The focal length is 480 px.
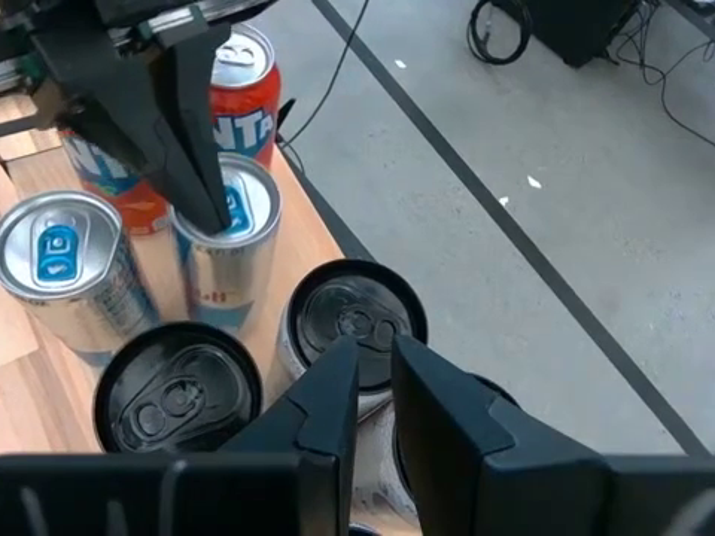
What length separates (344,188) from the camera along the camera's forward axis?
1654 millimetres

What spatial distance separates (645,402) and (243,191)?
167.5 cm

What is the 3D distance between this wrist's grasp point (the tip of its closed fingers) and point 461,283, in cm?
150.4

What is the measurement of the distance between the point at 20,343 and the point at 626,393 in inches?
63.70

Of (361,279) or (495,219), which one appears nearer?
(361,279)

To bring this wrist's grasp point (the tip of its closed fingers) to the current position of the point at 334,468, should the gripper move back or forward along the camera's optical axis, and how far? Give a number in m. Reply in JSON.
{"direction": "back", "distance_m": 0.049}

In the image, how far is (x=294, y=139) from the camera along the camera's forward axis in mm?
1704

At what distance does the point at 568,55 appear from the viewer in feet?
7.29

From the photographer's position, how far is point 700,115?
2288mm

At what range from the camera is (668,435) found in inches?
59.00

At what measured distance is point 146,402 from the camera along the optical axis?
0.15 metres

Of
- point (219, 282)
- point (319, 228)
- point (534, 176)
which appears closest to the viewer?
point (219, 282)

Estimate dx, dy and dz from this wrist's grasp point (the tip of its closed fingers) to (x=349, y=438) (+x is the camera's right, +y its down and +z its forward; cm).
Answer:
(-0.6, 0.7, -3.3)

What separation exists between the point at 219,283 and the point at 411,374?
17.1cm

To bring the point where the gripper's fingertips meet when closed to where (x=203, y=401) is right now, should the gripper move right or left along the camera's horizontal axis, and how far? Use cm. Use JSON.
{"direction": "left", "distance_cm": 5.6}

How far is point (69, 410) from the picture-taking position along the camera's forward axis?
41.0 cm

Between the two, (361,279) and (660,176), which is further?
(660,176)

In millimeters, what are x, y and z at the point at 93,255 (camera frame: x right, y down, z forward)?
(-108, -5, 192)

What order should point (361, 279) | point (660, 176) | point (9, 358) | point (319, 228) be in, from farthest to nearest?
point (660, 176)
point (9, 358)
point (319, 228)
point (361, 279)

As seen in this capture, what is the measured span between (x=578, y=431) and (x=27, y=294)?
1544 millimetres

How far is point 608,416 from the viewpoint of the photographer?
1.48 metres

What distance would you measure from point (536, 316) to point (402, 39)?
1292 mm

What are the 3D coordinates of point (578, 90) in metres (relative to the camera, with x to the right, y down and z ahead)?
(0.967, -0.781, 2.177)

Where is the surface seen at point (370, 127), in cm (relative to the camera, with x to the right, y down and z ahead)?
(4.4, -52.1, 180.6)

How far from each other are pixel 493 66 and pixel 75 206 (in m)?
2.21

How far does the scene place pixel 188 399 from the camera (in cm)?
15.8

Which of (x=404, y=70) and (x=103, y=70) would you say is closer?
(x=103, y=70)
